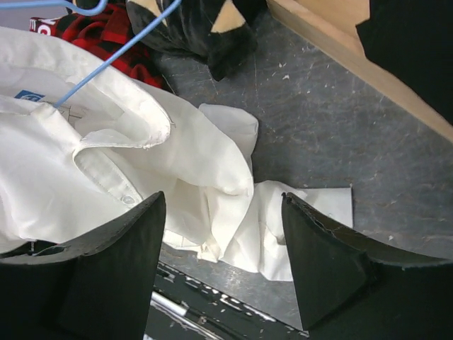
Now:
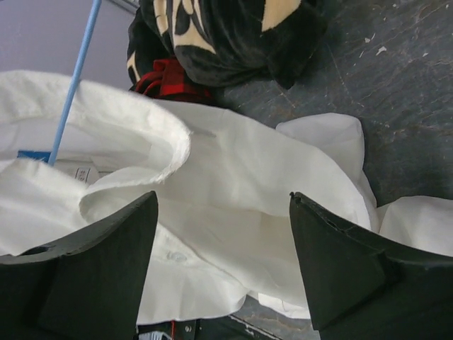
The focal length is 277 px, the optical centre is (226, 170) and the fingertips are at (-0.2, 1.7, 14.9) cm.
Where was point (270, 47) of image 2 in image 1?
[213, 46]
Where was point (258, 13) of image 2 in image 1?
[212, 17]
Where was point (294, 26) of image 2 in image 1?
[234, 38]
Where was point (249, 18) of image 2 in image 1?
[204, 16]
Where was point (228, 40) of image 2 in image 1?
[182, 23]
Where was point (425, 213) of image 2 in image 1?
[276, 192]
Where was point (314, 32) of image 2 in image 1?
[247, 48]
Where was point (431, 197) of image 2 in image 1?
[282, 183]
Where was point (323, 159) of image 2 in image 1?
[235, 149]
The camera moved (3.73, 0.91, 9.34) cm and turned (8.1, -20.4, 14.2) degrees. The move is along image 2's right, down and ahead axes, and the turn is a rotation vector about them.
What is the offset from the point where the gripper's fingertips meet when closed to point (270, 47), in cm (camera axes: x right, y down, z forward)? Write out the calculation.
In image 1: (213, 46)
Lens distortion: small
With the camera's turn undone = (213, 46) rotated by (-8.1, 20.4, -14.2) degrees = (286, 82)
Disparity in y = 82 − 47 = 35 px
Pixels from centre = 82 − 170 = -88 px
Depth = (focal length × move down − pixels from centre × move ahead) ÷ disparity = (277 × 0.91 − (-88) × 9.34) ÷ 35 = (252.07 − (-821.92)) ÷ 35 = 1073.99 ÷ 35 = 30.7 cm
Right of the camera = (x − centre x) × depth ÷ focal length = (270 − 226) × 30.7 ÷ 277 = 4.9 cm
Down from the camera = (y − centre y) × depth ÷ focal length = (47 − 170) × 30.7 ÷ 277 = -13.6 cm
From the fingertips = (right, down, depth) − fingertips = (4.9, -13.6, 30.7) − (-0.2, 1.7, 14.9) = (5.1, -15.3, 15.8) cm
Is that point where the fingertips would close? no
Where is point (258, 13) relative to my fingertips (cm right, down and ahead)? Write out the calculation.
In image 1: (212, 17)
Lens distortion: small
With the camera's turn undone = (212, 17) rotated by (-8.1, 20.4, -14.2) degrees = (278, 58)
Disparity in y = 58 − 13 = 45 px
Pixels from centre = 58 − 170 = -112 px
Depth = (focal length × move down − pixels from centre × move ahead) ÷ disparity = (277 × 0.91 − (-112) × 9.34) ÷ 45 = (252.07 − (-1046.08)) ÷ 45 = 1298.15 ÷ 45 = 28.8 cm
Right of the camera = (x − centre x) × depth ÷ focal length = (258 − 226) × 28.8 ÷ 277 = 3.3 cm
Down from the camera = (y − centre y) × depth ÷ focal length = (13 − 170) × 28.8 ÷ 277 = -16.3 cm
From the fingertips = (right, down, depth) − fingertips = (3.3, -16.3, 28.8) − (-0.2, 1.7, 14.9) = (3.5, -18.0, 13.9) cm
Is that point where the fingertips would close? no
